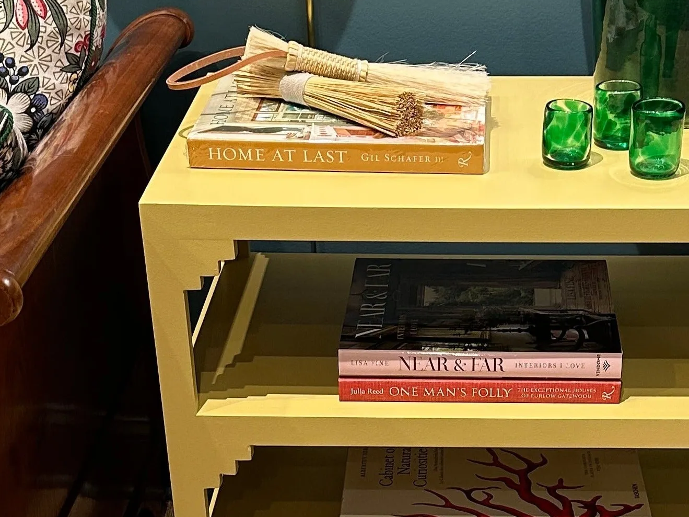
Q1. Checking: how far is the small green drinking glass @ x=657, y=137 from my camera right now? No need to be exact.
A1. 5 feet

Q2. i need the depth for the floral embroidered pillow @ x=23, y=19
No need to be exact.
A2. 6 feet

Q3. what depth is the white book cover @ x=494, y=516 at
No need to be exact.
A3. 6 feet

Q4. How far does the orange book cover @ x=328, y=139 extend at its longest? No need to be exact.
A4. 1 foot

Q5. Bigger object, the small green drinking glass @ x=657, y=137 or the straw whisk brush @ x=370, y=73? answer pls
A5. The straw whisk brush

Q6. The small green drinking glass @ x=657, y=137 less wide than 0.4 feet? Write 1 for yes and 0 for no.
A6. 1

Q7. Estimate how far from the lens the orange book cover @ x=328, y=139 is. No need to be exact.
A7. 5 feet

